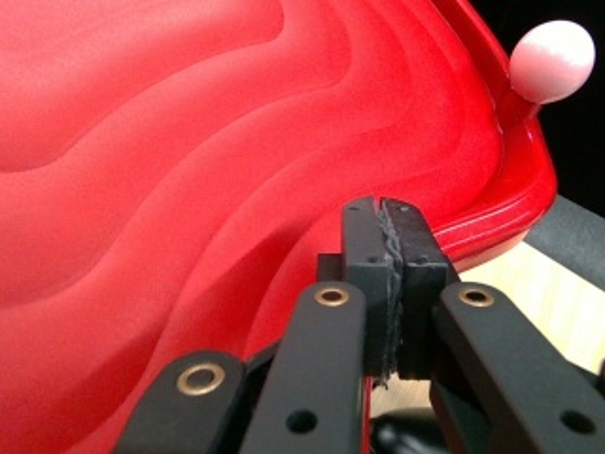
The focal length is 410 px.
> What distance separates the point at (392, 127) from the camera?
16.6 centimetres
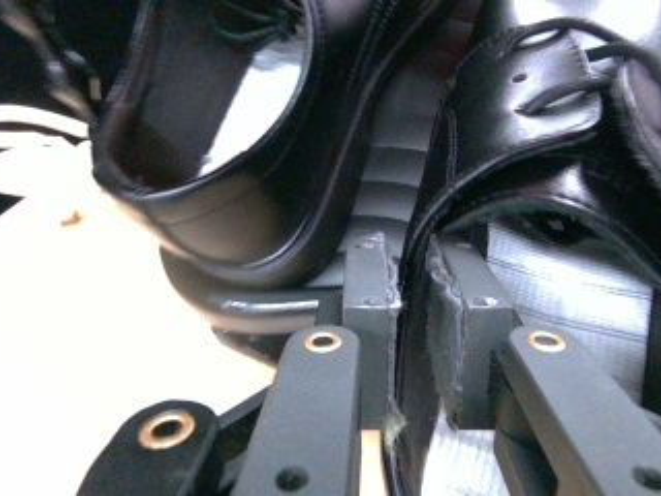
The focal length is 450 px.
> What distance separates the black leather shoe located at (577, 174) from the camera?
8.9 centimetres
